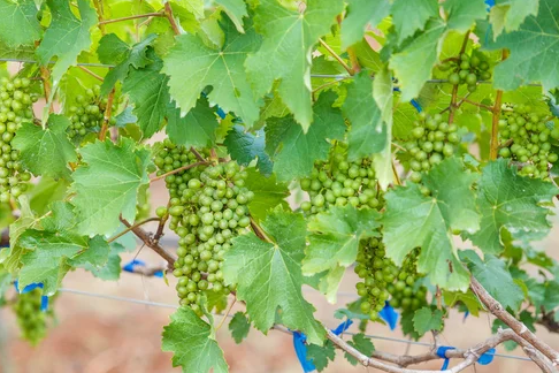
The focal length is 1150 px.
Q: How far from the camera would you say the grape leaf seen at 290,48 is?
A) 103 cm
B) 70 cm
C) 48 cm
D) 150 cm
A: A)
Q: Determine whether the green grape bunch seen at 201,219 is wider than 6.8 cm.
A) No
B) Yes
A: B)
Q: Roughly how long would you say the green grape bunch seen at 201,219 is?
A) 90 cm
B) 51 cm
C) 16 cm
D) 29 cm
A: C)
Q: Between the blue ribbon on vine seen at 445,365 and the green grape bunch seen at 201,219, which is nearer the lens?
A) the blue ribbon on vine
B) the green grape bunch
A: B)
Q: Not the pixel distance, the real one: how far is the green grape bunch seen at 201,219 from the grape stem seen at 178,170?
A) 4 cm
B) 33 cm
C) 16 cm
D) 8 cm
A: D)
